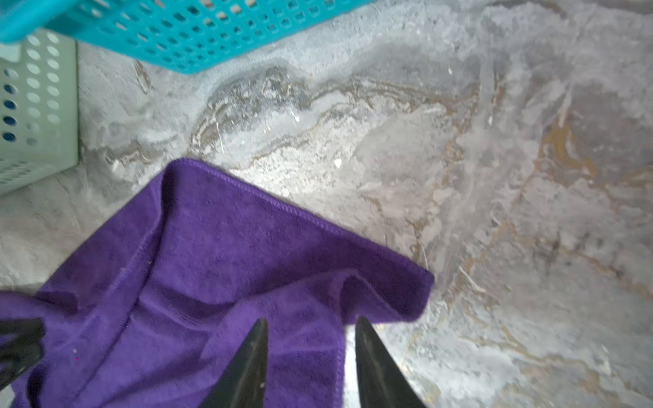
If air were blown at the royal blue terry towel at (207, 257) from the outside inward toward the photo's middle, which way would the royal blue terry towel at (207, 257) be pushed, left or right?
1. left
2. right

2. right

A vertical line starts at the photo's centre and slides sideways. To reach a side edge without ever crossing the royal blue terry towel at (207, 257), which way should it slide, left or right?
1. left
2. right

2. right

